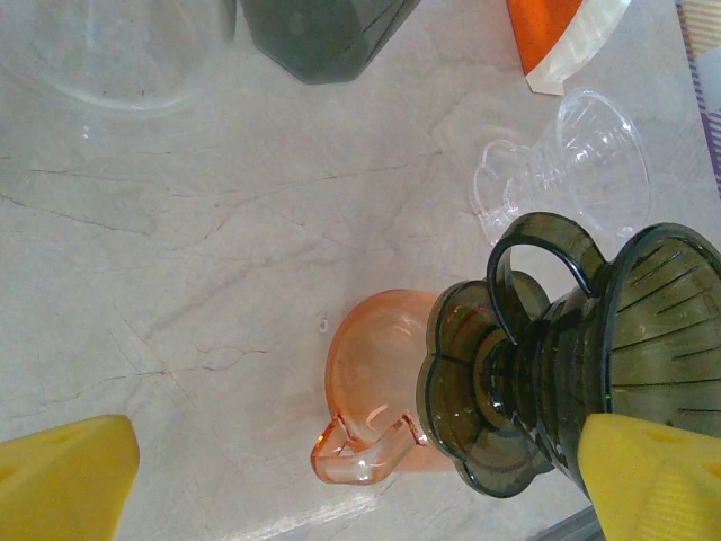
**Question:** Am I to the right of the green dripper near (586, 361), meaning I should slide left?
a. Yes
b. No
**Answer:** b

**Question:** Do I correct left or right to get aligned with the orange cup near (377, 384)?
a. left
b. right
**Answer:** b

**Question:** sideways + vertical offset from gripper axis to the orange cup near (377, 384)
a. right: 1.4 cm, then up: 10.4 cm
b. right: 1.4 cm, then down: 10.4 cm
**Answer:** b

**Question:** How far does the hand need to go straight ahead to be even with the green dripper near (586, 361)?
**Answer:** 2.5 cm

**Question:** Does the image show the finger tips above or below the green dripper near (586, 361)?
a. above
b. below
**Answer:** b

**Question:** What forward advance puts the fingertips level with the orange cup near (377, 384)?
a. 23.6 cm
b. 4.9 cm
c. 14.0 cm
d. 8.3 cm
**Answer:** c

